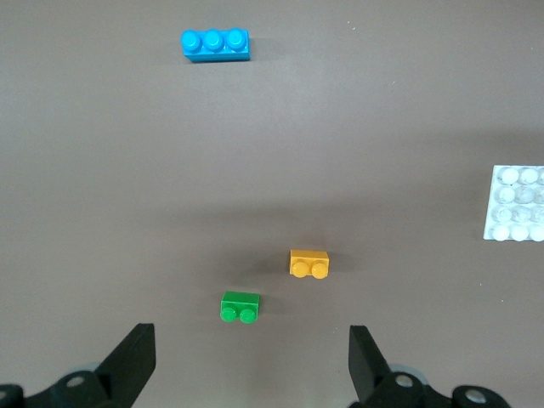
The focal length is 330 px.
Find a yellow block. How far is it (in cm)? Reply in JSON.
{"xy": [307, 263], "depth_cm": 53.3}
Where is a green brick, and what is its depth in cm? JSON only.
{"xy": [239, 305], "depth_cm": 55.1}
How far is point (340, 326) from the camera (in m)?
0.600
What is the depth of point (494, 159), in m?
0.537
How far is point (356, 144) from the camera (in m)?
0.531
